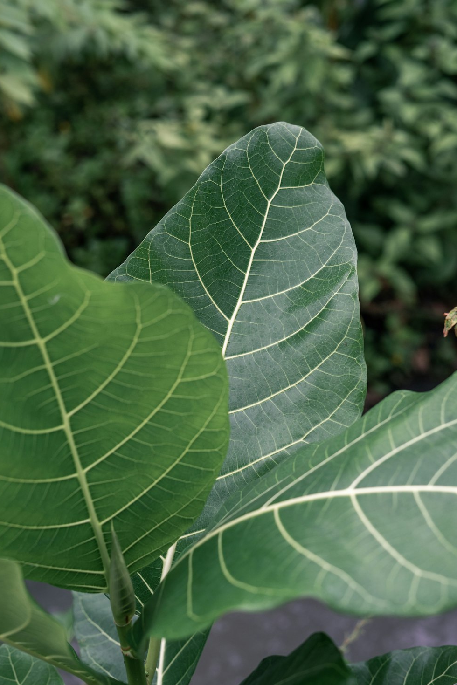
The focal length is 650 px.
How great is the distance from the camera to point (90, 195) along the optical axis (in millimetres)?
3059

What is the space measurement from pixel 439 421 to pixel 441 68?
303 cm

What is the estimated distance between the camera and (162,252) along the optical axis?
441 millimetres

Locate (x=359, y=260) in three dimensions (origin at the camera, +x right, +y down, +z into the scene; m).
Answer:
(0.59, -0.37, 2.92)

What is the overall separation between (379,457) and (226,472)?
15cm

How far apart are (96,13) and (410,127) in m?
1.45

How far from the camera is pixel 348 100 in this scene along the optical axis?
2.89 m

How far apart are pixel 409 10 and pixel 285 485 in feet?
10.2

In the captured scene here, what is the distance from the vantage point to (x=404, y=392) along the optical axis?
0.36 metres

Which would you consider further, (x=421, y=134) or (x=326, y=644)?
(x=421, y=134)

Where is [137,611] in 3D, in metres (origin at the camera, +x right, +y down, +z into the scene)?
(-0.07, 0.21, 0.50)

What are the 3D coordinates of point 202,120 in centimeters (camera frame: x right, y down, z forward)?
(-12, -105, 306)

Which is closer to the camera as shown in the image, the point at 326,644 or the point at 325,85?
the point at 326,644

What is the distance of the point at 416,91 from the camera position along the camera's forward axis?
2.87 meters

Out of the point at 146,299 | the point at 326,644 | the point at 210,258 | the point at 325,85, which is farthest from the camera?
the point at 325,85

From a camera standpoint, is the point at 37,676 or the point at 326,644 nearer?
the point at 326,644

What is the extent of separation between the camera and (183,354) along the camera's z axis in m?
0.29

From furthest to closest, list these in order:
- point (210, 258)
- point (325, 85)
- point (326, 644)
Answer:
point (325, 85) → point (210, 258) → point (326, 644)

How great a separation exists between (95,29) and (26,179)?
0.76m

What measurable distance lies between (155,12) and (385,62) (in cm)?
128

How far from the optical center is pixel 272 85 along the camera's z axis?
2837 millimetres

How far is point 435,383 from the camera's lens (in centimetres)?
296

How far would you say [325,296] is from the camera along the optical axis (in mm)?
448
